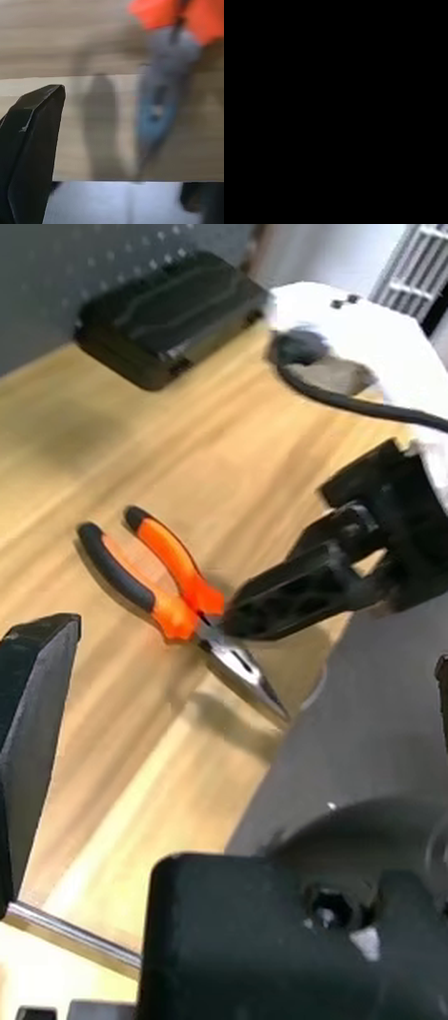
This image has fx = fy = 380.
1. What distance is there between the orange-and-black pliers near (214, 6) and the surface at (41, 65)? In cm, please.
8.6 cm.
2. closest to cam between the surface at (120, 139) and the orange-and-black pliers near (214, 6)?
The orange-and-black pliers near (214, 6).
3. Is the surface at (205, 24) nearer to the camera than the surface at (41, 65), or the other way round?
The surface at (205, 24).
